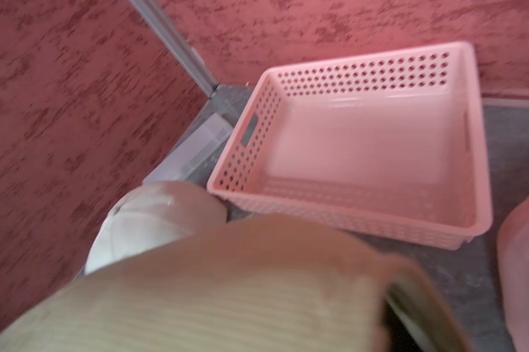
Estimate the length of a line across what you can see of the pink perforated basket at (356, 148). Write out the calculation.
Actual size: about 34.4 cm
Opposite edges: (213, 172), (484, 142)
Size in the image = sqrt((484 - 213)^2 + (172 - 142)^2) = 273 px
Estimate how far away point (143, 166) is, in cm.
61.6
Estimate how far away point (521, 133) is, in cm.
31.5
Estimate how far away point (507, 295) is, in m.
0.223
